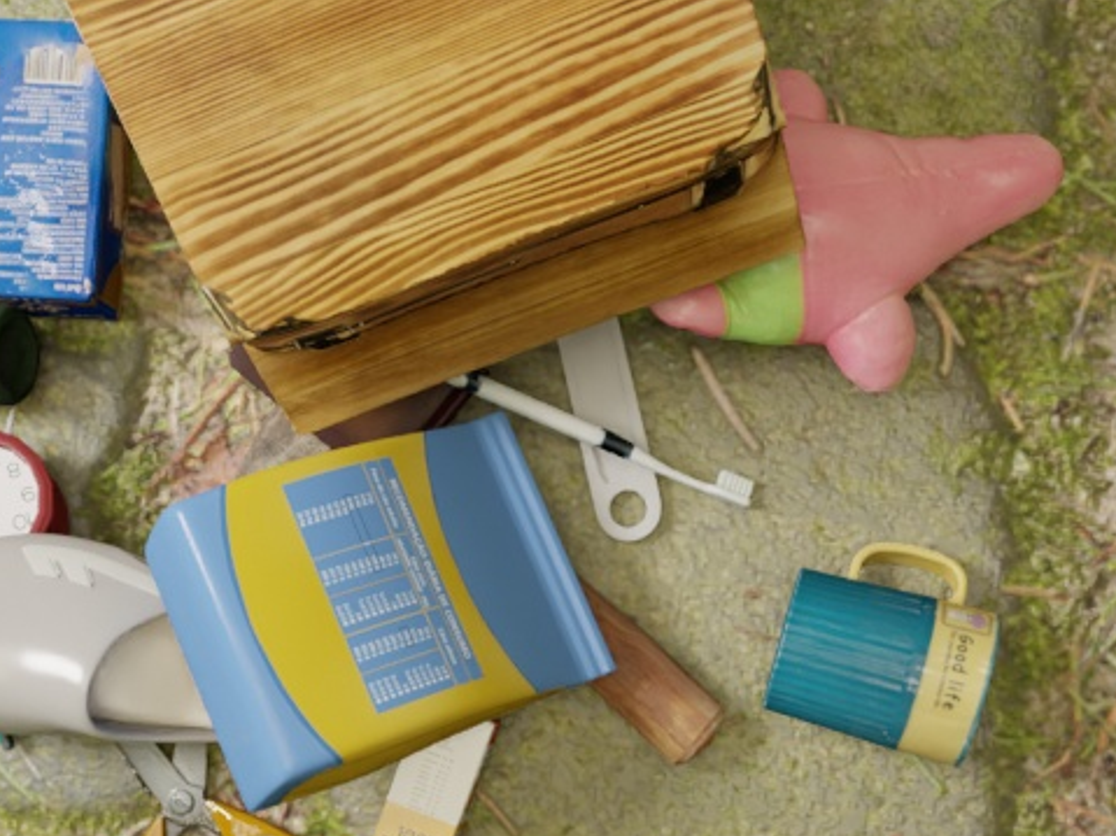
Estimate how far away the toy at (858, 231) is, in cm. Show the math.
Edge pixels: (1001, 134), (868, 393)
Actual span parallel to the image plane ≈ 15.3 cm
Apparent span = √((1001 - 868)² + (393 - 134)²) = 291 px
Focal length ≈ 2140 px
Depth = focal length × actual span / apparent span = 2140 × 15.3 / 291 = 112.5 cm
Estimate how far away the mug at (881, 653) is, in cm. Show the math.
Edge pixels: (786, 610), (993, 672)
Actual span parallel to the image plane ≈ 11.4 cm
Apparent span = √((993 - 786)² + (672 - 610)²) = 216 px
Depth = focal length × actual span / apparent span = 2140 × 11.4 / 216 = 112.9 cm
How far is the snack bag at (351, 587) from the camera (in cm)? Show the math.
Edge pixels: (191, 675), (555, 524)
Actual span parallel to the image plane ≈ 20.2 cm
Apparent span = √((555 - 191)² + (675 - 524)²) = 394 px
Depth = focal length × actual span / apparent span = 2140 × 20.2 / 394 = 109.7 cm
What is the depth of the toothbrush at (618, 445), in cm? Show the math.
Edge pixels: (454, 381), (753, 497)
Actual span parallel to the image plane ≈ 17.3 cm
Apparent span = √((753 - 454)² + (497 - 381)²) = 321 px
Depth = focal length × actual span / apparent span = 2140 × 17.3 / 321 = 115.3 cm
